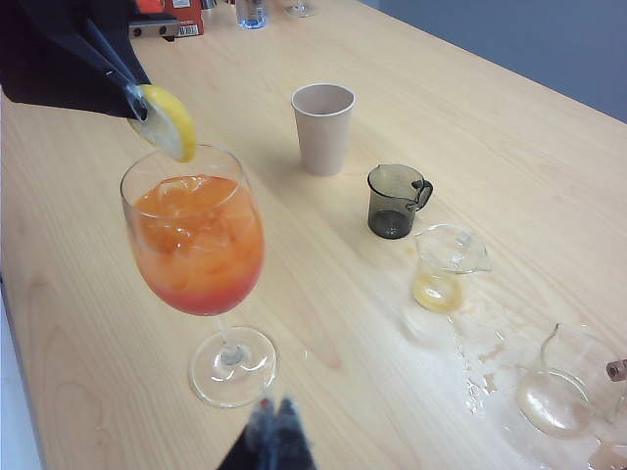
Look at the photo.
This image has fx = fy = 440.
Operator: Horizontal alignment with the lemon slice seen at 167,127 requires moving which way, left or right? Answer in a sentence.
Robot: Aligning the TCP with the lemon slice seen at 167,127 requires a shift to the left.
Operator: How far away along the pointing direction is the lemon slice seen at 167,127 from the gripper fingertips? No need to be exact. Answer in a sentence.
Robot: The approach depth from the fingertips to the lemon slice seen at 167,127 is about 6 inches.
